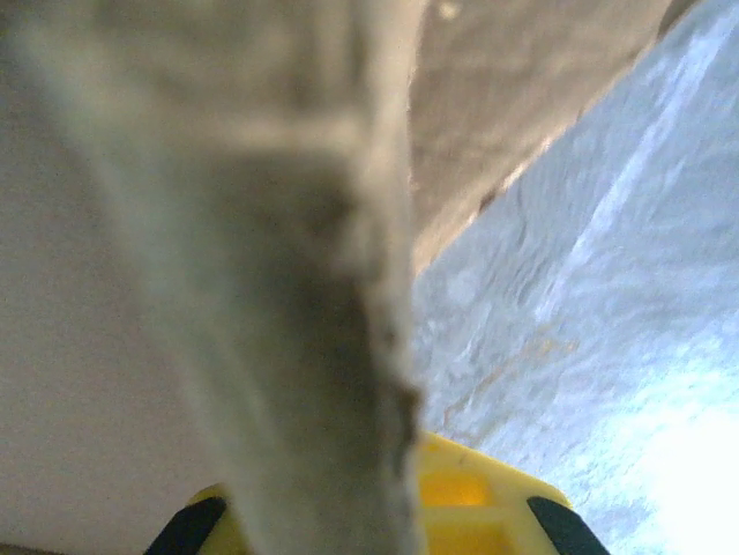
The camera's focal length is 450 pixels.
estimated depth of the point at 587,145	0.096 meters.
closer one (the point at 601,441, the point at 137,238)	The point at 137,238.
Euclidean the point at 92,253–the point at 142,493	0.154 meters.
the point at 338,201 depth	0.102 meters.
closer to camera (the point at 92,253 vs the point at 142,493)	The point at 92,253.
